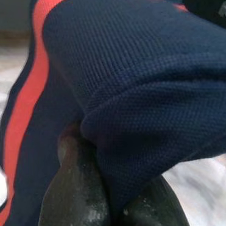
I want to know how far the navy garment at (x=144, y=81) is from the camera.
0.058 meters
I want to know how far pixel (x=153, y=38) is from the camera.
0.063 meters
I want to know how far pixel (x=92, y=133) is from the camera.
0.063 meters
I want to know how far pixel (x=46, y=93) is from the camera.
0.127 meters
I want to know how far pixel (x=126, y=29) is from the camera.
0.068 meters
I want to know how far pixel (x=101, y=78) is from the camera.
0.063 meters
